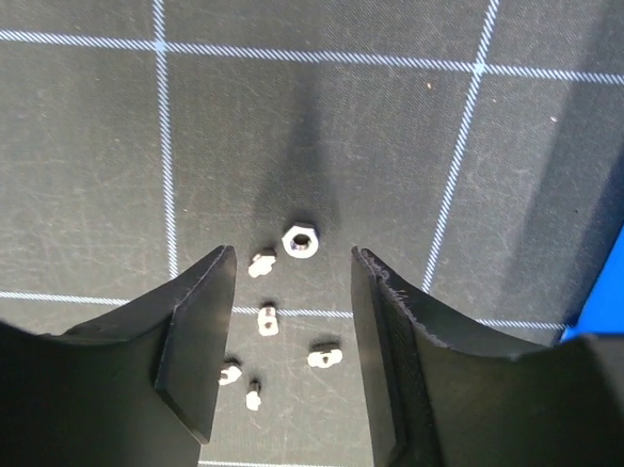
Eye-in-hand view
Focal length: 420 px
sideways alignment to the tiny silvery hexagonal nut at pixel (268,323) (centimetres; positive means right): -1.1
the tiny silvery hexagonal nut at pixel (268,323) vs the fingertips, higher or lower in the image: lower
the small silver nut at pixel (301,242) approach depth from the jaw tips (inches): 0.6
